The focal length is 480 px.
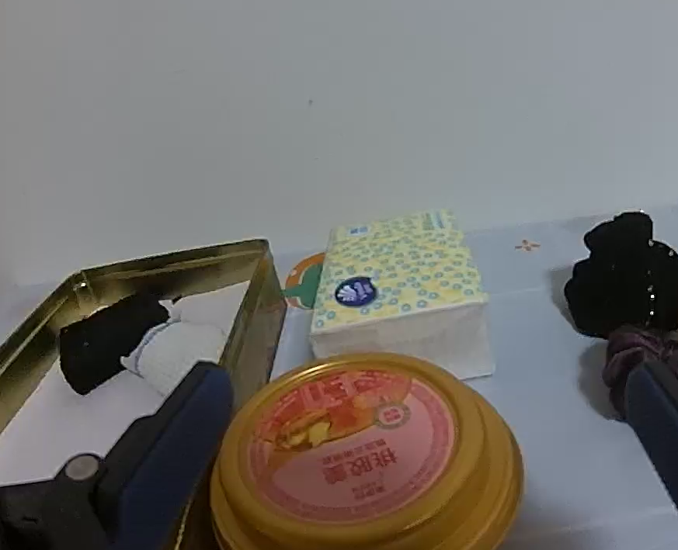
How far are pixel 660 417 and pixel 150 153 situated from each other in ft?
1.42

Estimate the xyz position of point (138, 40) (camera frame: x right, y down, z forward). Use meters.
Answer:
(-0.185, -0.196, 0.357)

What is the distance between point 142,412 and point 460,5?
0.36m

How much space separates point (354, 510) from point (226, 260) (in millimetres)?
258

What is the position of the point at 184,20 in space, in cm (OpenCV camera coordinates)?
(-13.9, -20.6, 34.5)

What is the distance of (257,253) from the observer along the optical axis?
1.147 ft

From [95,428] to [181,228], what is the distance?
23.1 cm

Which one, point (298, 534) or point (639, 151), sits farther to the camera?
point (639, 151)

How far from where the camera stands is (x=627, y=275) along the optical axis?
8.77 inches

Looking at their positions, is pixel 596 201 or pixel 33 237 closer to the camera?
pixel 596 201

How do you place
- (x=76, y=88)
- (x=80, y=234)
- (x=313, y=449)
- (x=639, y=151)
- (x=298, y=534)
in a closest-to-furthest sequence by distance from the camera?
(x=298, y=534) → (x=313, y=449) → (x=639, y=151) → (x=76, y=88) → (x=80, y=234)

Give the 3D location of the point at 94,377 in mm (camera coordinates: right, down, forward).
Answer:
(-168, 72, 289)

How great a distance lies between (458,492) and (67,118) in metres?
0.46

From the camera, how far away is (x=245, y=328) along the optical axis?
0.26 metres

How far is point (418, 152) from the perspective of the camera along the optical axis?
378mm

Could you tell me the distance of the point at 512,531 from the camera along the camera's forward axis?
16.0cm

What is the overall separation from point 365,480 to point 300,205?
304 millimetres

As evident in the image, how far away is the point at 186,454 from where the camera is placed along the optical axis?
0.296ft

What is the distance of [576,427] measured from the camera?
196mm

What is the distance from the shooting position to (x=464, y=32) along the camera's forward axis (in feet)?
1.06

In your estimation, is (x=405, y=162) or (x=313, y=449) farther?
(x=405, y=162)

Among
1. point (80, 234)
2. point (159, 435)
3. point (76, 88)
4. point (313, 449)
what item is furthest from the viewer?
point (80, 234)

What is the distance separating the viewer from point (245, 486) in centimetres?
14.6
